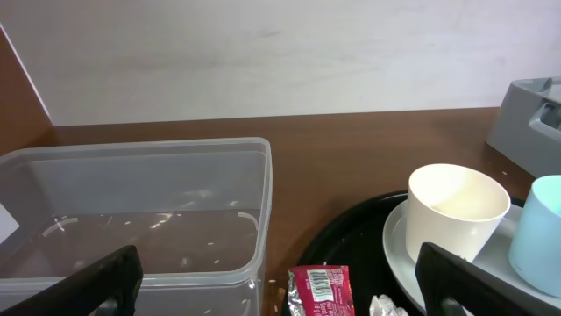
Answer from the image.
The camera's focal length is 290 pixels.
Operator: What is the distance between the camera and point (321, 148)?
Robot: Around 50.0 centimetres.
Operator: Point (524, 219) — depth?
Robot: The camera is 24.2 centimetres from point (524, 219).
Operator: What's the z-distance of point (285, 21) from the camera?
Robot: 53.2 centimetres from the camera.
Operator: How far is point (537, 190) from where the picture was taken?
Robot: That's 24.0 centimetres.
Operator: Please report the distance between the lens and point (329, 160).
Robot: 46.8 centimetres from the camera.
